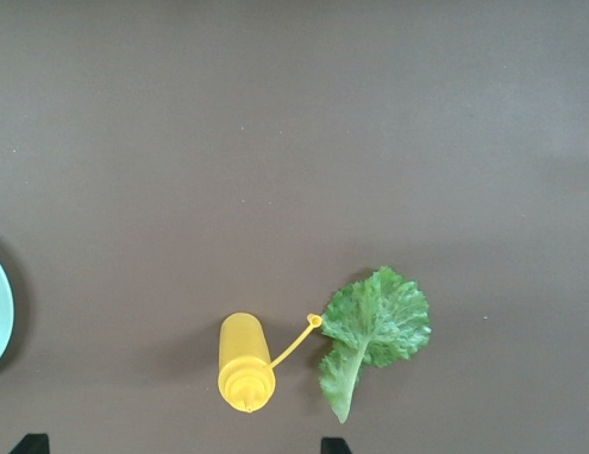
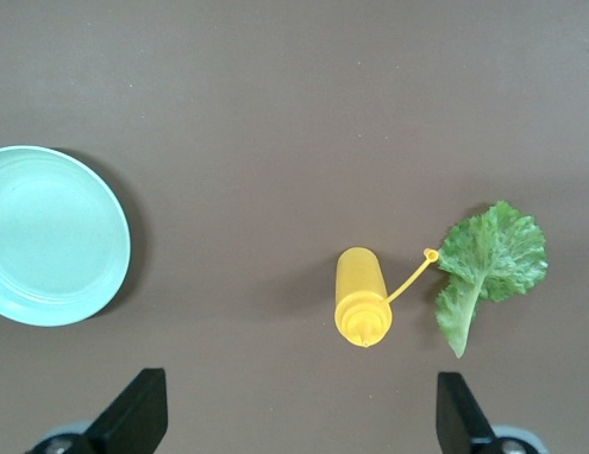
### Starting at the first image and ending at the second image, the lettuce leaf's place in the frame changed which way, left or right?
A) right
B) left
A

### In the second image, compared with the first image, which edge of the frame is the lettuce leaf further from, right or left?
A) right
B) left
B

